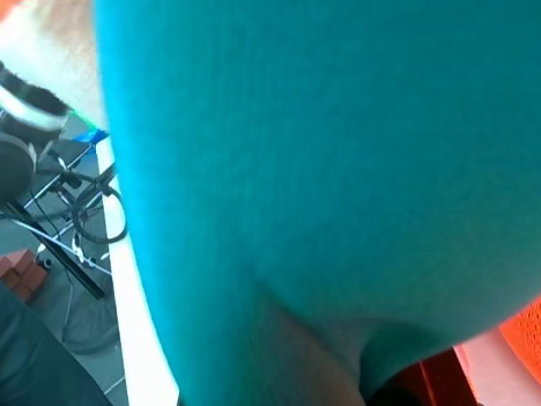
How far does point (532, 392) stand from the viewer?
220mm

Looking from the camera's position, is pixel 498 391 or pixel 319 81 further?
pixel 498 391

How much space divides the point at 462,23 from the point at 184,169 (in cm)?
3.4

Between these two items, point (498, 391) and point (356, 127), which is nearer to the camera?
point (356, 127)

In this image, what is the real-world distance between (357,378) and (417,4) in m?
0.046

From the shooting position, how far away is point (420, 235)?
0.055m

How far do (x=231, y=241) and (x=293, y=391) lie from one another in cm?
2.0

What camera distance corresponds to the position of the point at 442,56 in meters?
0.049

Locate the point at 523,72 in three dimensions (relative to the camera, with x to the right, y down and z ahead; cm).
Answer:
(2.8, -1.4, 5.0)

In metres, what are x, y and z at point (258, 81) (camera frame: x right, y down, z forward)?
(-0.001, -0.013, 0.049)

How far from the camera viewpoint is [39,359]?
0.698 m

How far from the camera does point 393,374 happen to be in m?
0.063

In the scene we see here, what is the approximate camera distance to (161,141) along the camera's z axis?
0.166 ft

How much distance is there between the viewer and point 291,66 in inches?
1.91

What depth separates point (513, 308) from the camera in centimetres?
6.2

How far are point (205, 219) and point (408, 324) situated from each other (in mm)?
30

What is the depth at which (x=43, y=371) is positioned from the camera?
704 millimetres

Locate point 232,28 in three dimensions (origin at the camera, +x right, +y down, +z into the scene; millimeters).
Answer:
(-4, -18, 47)

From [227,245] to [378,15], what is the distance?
30 mm
